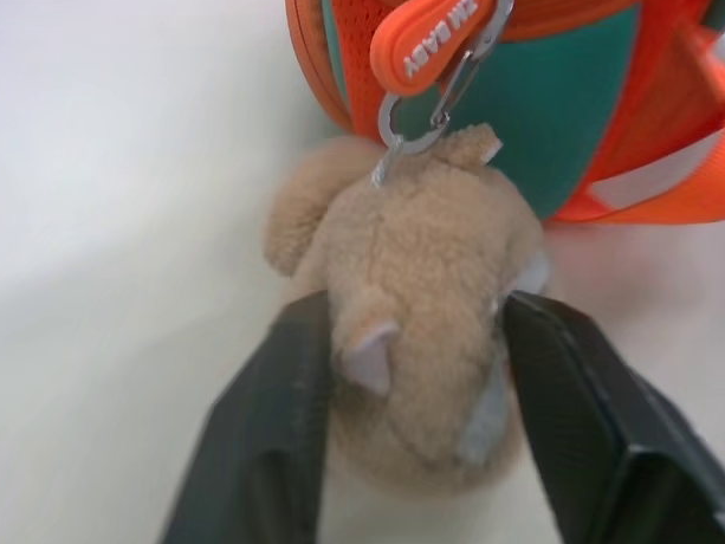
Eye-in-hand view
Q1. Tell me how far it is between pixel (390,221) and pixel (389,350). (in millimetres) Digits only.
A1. 25

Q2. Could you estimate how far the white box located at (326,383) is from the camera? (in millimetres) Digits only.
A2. No white box visible

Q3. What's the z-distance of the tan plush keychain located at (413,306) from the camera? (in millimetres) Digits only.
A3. 84

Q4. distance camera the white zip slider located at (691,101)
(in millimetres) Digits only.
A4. Not in the image

